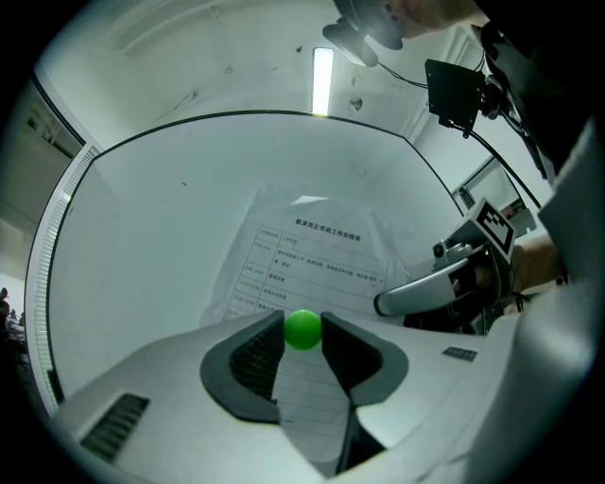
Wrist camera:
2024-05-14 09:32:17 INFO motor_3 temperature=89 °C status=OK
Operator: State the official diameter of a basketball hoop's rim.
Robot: 18 inches (about 46 cm)
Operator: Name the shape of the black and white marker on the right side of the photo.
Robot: Square
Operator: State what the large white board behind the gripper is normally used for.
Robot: It is normally used for writing or drawing on with erasable markers.
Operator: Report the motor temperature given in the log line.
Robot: 89 °C
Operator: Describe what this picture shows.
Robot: A fisheye view from a gripper shows its dark jaws around a small green round object in front of a whiteboard with a printed sheet on it, with another device and part of a person's arm to the right.
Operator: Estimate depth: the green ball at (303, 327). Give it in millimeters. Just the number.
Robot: 99
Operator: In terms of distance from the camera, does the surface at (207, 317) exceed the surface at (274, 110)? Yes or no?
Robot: No.
